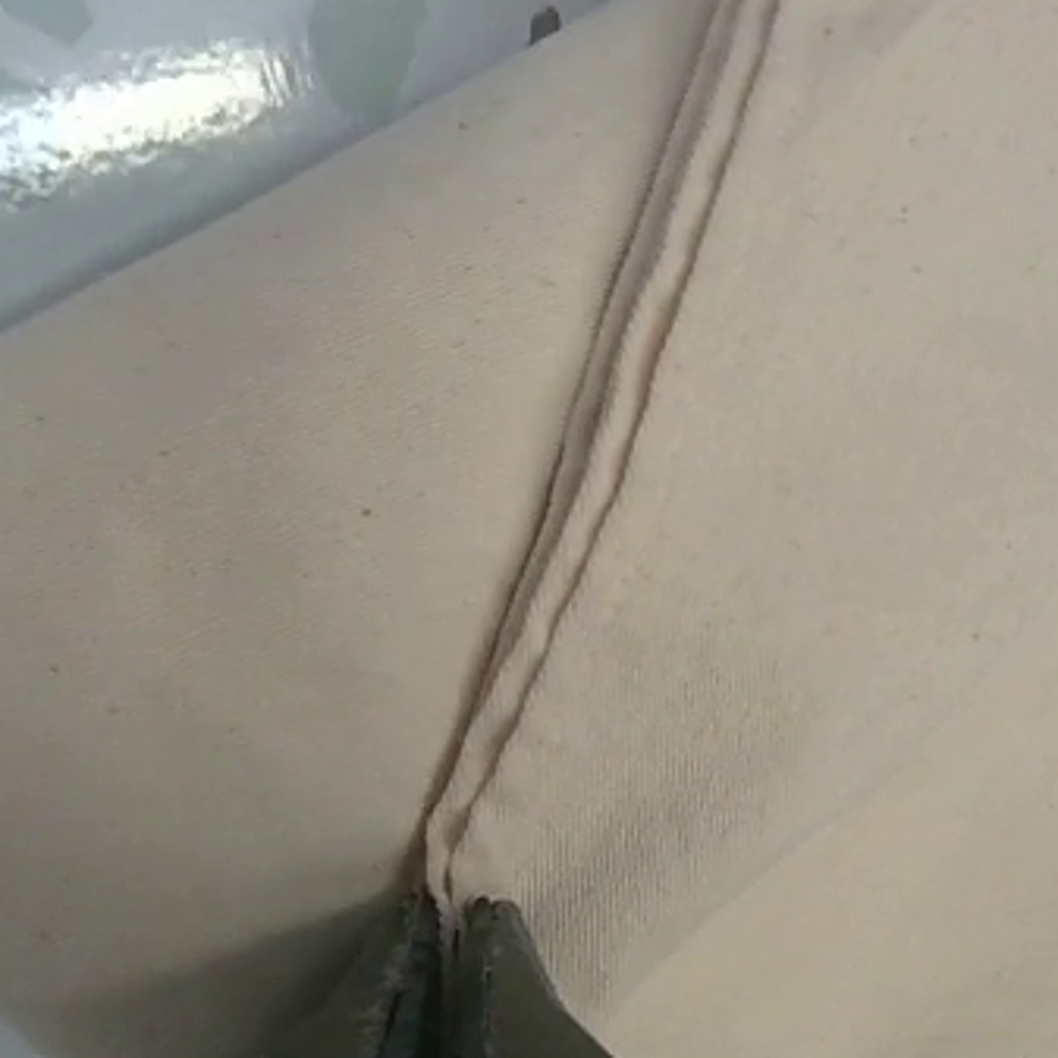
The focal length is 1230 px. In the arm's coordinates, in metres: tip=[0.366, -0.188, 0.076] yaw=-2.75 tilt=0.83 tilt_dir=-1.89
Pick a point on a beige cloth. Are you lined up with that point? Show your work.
Beige cloth: at (729, 485)
Going straight down, the gripper lands at: (394, 875)
Error right in the picture ≈ 0.053 m
Error up in the picture ≈ 0.048 m
Picture right, in the arm's axes = (cos(yaw), sin(yaw)) = (cos(-2.75), sin(-2.75)) = (-0.924, -0.382)
Picture up, in the arm's axes = (-sin(yaw), cos(yaw)) = (0.382, -0.924)
Move = error right × picture right + error up × picture up = 0.053 × (-0.924, -0.382) + 0.048 × (0.382, -0.924) = (-0.031, -0.065) m
Goal = tip + move = (0.366, -0.188) + (-0.031, -0.065) = (0.335, -0.253) m
Distance to move = √((-0.031)² + (-0.065)²) = 0.072 m
Lined up (within 0.02 m)? 0.072 ≥ 0.02, so no
